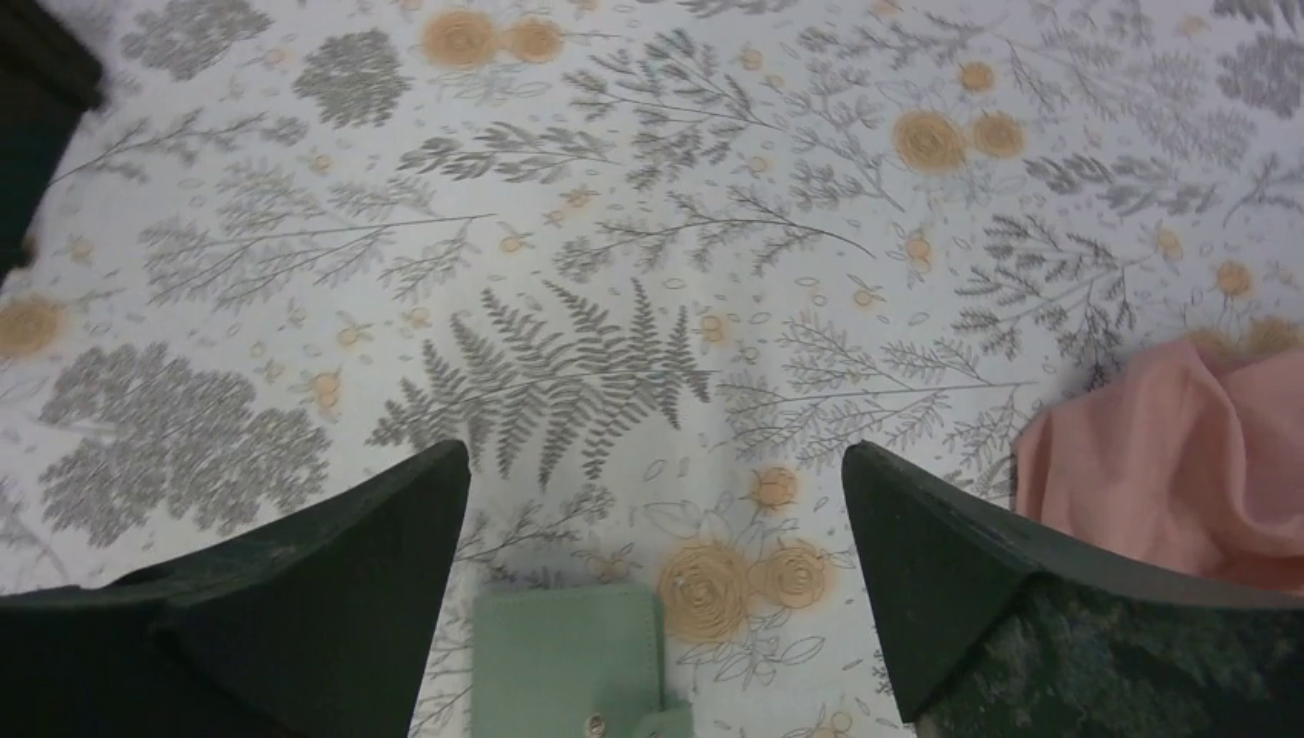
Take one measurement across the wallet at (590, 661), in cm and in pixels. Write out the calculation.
Actual size ≈ 7.6 cm
Endpoints: (472, 661), (663, 661)
Apparent size = 663 − 472 = 191 px
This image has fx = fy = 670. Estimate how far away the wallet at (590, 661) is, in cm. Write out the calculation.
Depth = focal length × actual size / apparent size = 670 × 7.6 / 191 = 26.7 cm
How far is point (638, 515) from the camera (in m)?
0.297
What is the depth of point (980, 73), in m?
0.375
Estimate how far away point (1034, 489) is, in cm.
30.0
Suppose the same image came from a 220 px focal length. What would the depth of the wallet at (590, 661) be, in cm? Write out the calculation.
Depth = focal length × actual size / apparent size = 220 × 7.6 / 191 = 8.8 cm
